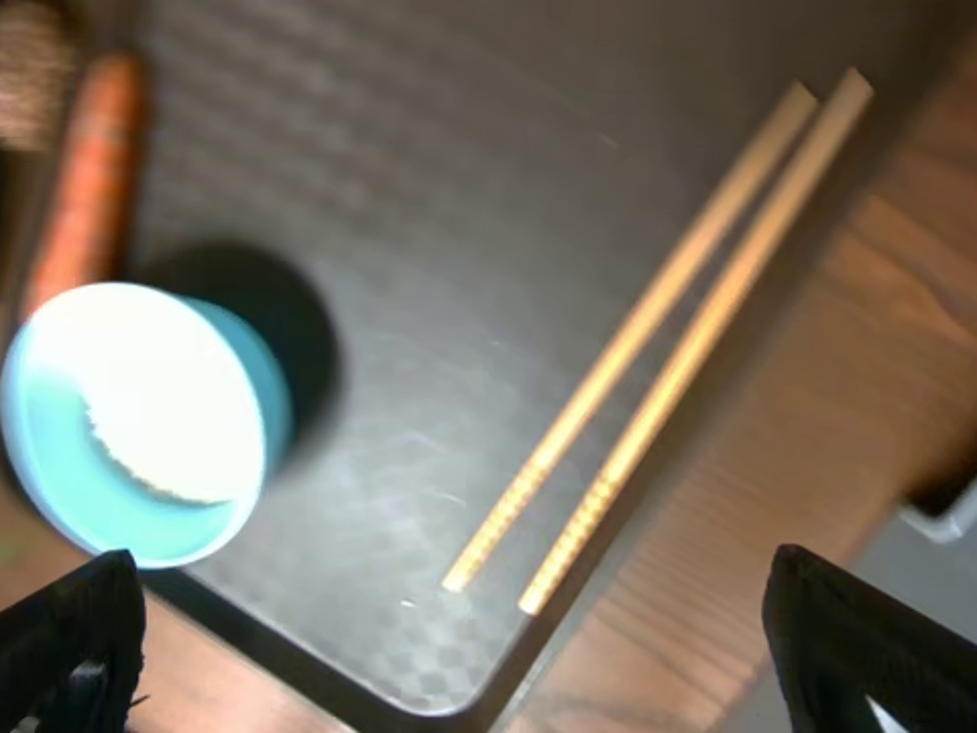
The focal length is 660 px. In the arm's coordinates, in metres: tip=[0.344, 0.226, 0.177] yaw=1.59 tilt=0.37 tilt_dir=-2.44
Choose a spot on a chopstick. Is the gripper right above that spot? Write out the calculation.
Chopstick: pixel (853, 94)
Spot straight below the gripper: (567, 387)
Error right in the picture ≈ 0.096 m
Error up in the picture ≈ 0.108 m
Picture right, in the arm's axes = (cos(yaw), sin(yaw)) = (cos(1.59), sin(1.59)) = (-0.019, 1.000)
Picture up, in the arm's axes = (-sin(yaw), cos(yaw)) = (-1.000, -0.019)
Move = error right × picture right + error up × picture up = 0.096 × (-0.019, 1.000) + 0.108 × (-1.000, -0.019) = (-0.110, 0.094) m
Target = tip + move = (0.344, 0.226) + (-0.110, 0.094) = (0.234, 0.320) m
Distance to move = √((-0.110)² + 0.094²) = 0.145 m
Lined up (within 0.02 m)? 0.145 ≥ 0.02, so no
